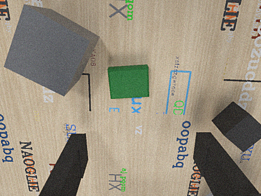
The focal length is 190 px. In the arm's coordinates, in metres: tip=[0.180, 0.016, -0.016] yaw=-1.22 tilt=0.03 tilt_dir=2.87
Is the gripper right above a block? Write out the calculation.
Block: at (128, 81)
Where the gripper would land: (139, 132)
Offset right in the image ≈ -0.010 m
Offset up in the image ≈ 0.048 m
Image right, in the arm's axes = (cos(yaw), sin(yaw)) = (cos(-1.22), sin(-1.22)) = (0.344, -0.939)
Image up, in the arm's axes = (-sin(yaw), cos(yaw)) = (0.939, 0.344)
Move = offset right · image right + offset up · image up = -0.010 · (0.344, -0.939) + 0.048 · (0.939, 0.344) = (0.042, 0.026) m
Target = tip + move = (0.180, 0.016) + (0.042, 0.026) = (0.222, 0.042) m
Length of the move = √(0.042² + 0.026²) = 0.049 m
Lined up (within 0.02 m)? 0.049 ≥ 0.02, so no
